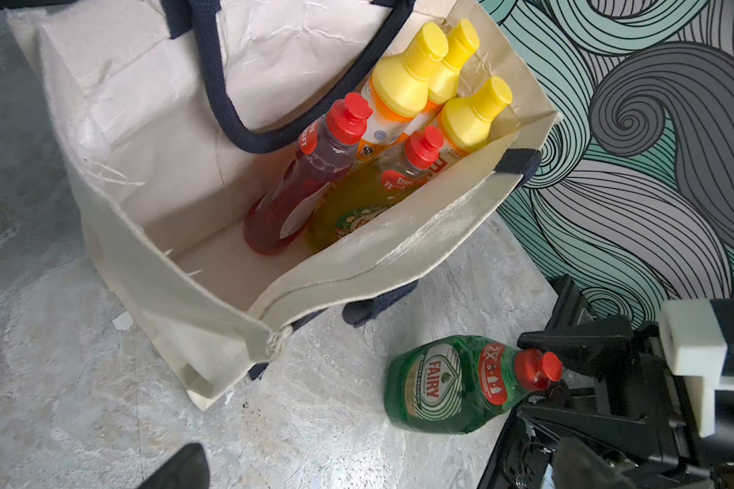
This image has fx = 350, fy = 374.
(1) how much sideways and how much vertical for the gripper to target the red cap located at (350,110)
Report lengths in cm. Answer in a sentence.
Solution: Lining up the fingers on the red cap located at (350,110) means moving them 2.2cm left and 6.2cm up.
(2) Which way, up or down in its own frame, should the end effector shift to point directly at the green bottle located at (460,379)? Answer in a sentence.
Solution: To aim directly at the green bottle located at (460,379), the end effector must shift, in its own frame, down.
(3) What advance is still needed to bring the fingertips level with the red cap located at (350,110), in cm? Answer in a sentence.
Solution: Along the gripper's pointing direction, the red cap located at (350,110) lies ahead of the fingertips by 21.4cm.
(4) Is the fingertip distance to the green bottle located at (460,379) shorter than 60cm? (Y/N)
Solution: Y
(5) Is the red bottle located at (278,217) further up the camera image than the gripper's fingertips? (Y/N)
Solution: Y.
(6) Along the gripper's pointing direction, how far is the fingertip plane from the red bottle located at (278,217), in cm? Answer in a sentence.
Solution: To be level with the red bottle located at (278,217), the gripper must still advance 25.1cm.
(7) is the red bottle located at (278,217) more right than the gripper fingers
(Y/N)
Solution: N
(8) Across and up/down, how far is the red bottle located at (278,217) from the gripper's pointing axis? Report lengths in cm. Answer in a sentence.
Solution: The sideways and vertical offset from the gripper's axis to the red bottle located at (278,217) is 9.7cm left and 3.2cm down.
